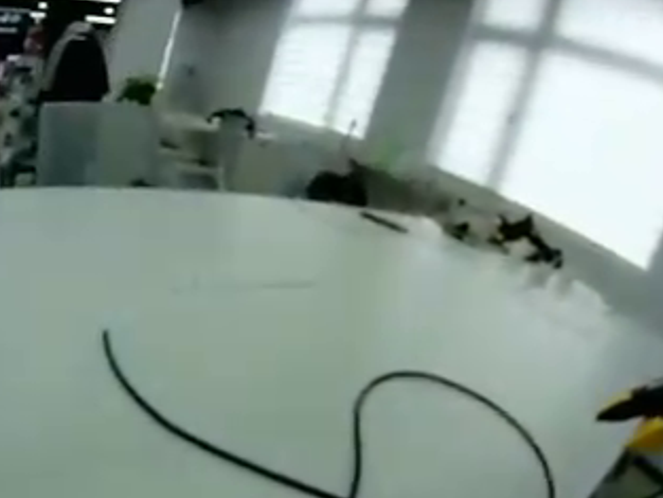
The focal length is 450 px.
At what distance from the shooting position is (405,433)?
46.5 cm

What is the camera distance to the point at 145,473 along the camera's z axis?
1.007 feet

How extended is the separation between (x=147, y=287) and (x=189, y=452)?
0.331 metres

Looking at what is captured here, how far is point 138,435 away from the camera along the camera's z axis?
1.133ft

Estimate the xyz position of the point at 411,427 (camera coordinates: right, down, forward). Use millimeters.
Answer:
(94, 201, 480)

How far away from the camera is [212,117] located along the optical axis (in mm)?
3591

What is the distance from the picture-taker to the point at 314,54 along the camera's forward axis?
3.914 m

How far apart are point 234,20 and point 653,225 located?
15.877ft

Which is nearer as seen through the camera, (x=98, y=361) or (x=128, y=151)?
(x=98, y=361)

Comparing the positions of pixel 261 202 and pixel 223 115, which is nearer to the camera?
pixel 261 202

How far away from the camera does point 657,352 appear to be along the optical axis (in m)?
1.304

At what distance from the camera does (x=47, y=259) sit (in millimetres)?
610

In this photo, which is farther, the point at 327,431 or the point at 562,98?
the point at 562,98

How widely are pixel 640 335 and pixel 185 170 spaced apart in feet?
8.058

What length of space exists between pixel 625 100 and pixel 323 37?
2.659 meters

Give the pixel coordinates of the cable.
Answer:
(441, 388)

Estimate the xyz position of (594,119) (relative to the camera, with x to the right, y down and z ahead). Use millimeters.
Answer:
(1491, -828, 2218)

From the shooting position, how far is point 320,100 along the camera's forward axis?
12.630 ft
